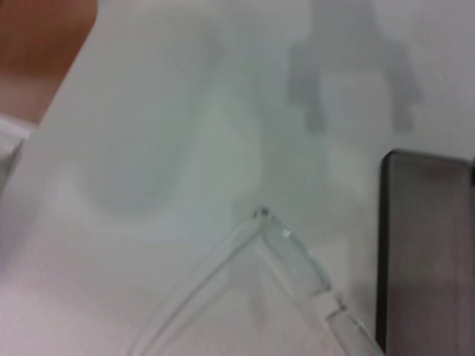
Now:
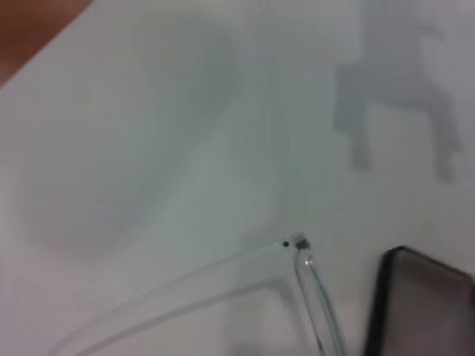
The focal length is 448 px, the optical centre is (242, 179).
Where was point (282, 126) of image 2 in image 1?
[275, 74]
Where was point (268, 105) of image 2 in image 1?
[259, 59]
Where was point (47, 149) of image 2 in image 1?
[95, 140]
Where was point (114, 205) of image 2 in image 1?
[153, 171]
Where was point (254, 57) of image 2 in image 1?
[239, 20]
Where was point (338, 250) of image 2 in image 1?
[341, 167]
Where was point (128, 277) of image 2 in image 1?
[175, 221]
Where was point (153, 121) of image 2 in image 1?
[167, 98]
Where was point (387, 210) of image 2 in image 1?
[382, 123]
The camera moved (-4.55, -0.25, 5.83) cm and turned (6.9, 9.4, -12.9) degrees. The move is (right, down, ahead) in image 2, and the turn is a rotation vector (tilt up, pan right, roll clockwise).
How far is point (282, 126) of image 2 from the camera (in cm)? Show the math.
Match in image 1: (275, 74)
Lens distortion: small
Without the rotation = (275, 74) rotated by (-6.9, -9.4, 12.9) degrees = (218, 131)
Disparity in x = 218 - 282 = -64 px
Pixels from centre = 218 - 242 = -24 px
Depth = (focal length * move right - pixels from centre * move ahead) / disparity = (448 * (-4.55) - (-24) * 5.83) / (-64) = (-2038.4 - (-139.92)) / (-64) = -1898.48 / (-64) = 29.7 cm
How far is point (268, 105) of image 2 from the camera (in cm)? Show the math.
Match in image 1: (259, 59)
Lens distortion: small
Without the rotation = (259, 59) rotated by (-6.9, -9.4, 12.9) degrees = (206, 113)
Disparity in x = 206 - 268 = -62 px
Pixels from centre = 206 - 242 = -36 px
Depth = (focal length * move right - pixels from centre * move ahead) / disparity = (448 * (-4.55) - (-36) * 5.83) / (-62) = (-2038.4 - (-209.88)) / (-62) = -1828.52 / (-62) = 29.5 cm
